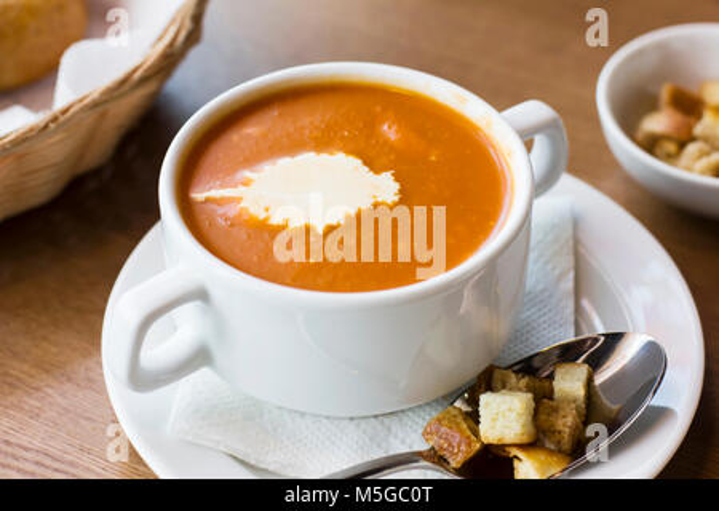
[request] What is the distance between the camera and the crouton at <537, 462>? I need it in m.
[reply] 0.355m
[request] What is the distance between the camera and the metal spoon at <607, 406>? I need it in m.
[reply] 0.375m
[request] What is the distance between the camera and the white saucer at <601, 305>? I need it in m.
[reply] 0.413m
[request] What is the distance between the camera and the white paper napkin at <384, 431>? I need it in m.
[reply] 0.375m
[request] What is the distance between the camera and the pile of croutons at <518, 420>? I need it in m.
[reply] 0.356m
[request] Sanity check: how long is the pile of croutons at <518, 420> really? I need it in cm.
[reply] 4.4cm
